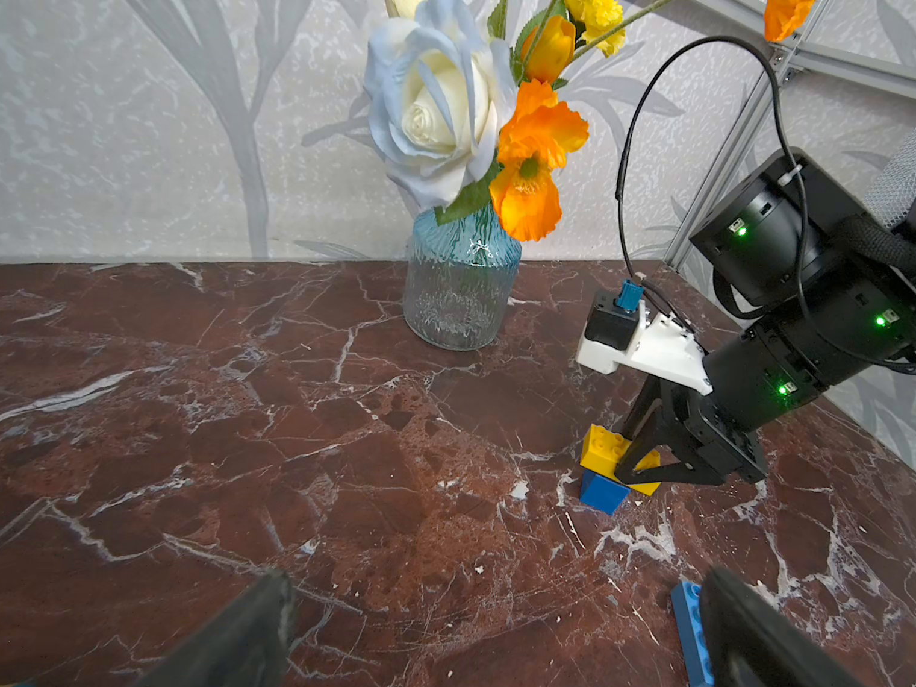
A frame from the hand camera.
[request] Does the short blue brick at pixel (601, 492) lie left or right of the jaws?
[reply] right
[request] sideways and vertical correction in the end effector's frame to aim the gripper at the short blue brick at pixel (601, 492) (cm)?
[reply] right 9.4 and down 17.3
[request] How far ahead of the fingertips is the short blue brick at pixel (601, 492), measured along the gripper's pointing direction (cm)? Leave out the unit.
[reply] 20.8
